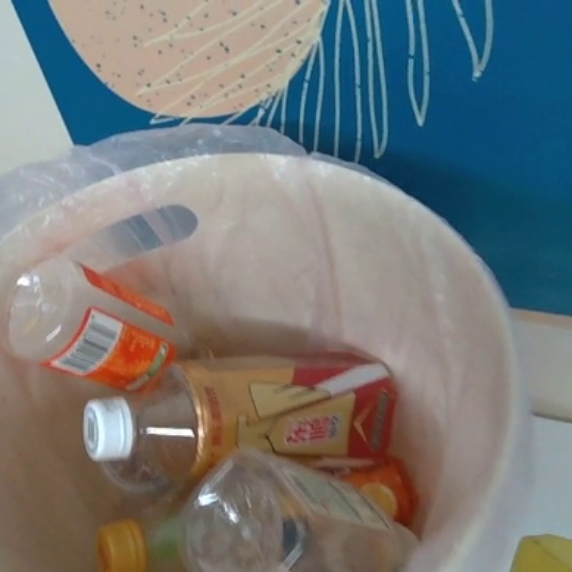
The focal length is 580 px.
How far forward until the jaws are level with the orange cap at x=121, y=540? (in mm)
148 millimetres
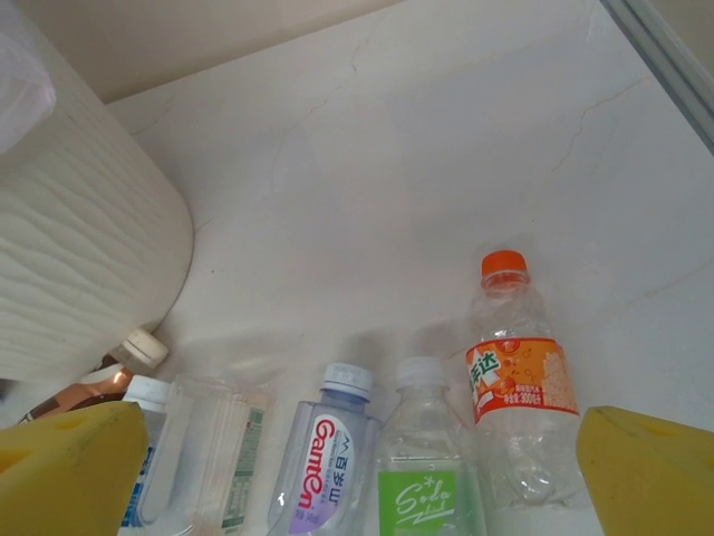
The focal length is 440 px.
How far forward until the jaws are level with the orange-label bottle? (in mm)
123 millimetres
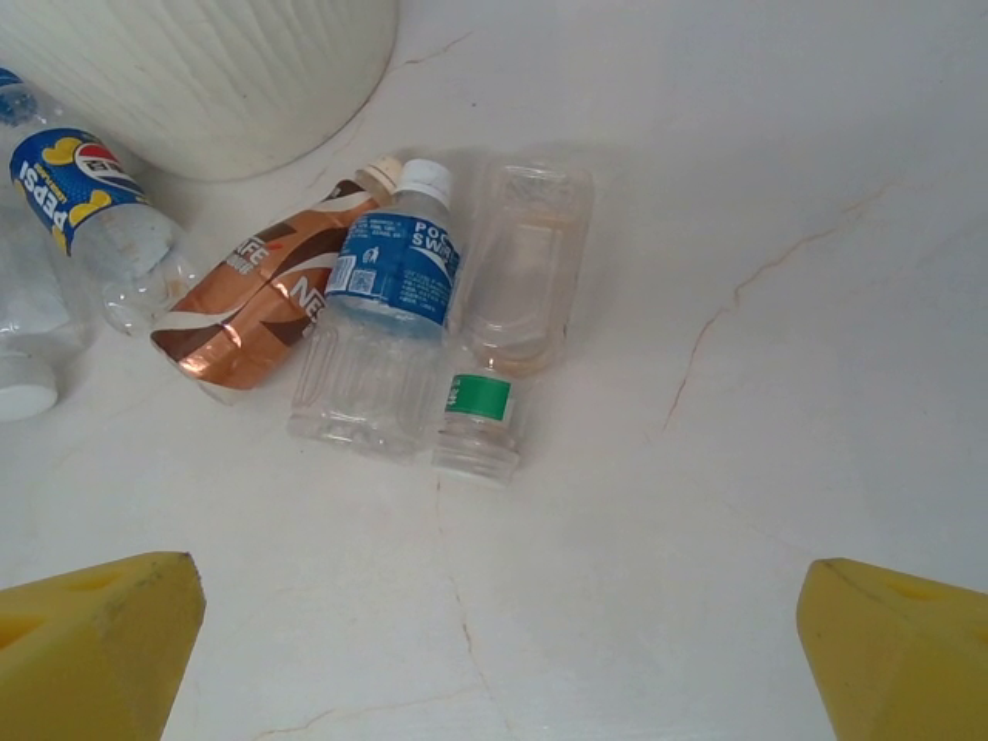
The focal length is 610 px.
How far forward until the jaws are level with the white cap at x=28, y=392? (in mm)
234 millimetres
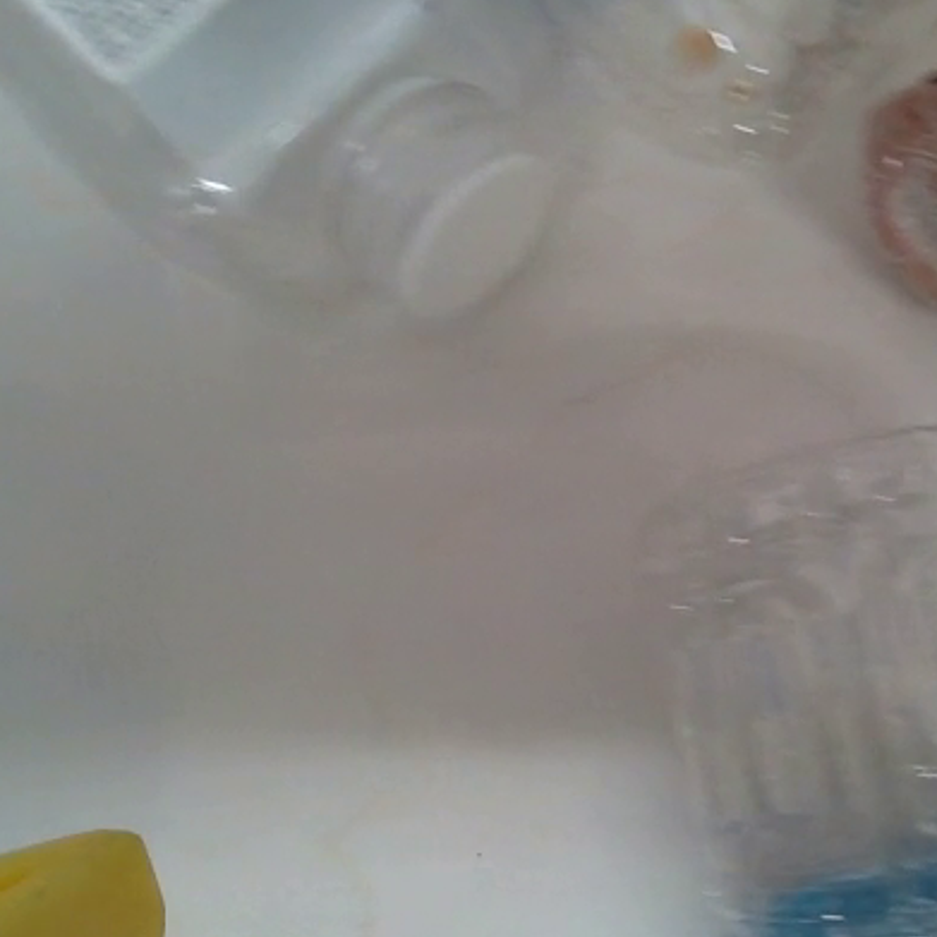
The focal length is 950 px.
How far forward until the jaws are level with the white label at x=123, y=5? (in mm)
118 millimetres
